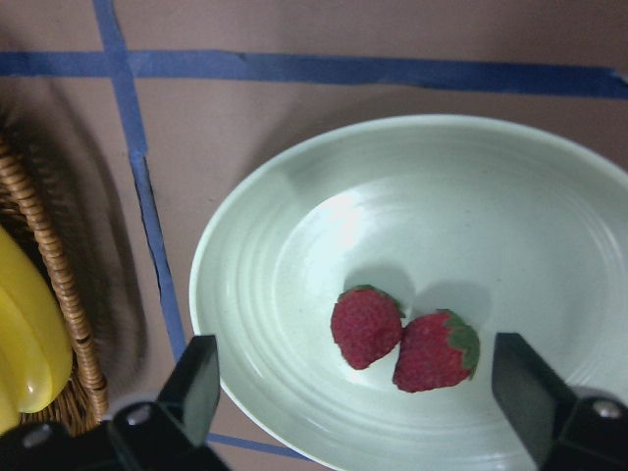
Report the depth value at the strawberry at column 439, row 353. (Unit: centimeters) 18.2
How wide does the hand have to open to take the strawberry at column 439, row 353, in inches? 1.2
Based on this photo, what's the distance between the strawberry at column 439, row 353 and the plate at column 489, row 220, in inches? 2.2
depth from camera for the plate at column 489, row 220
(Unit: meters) 0.169
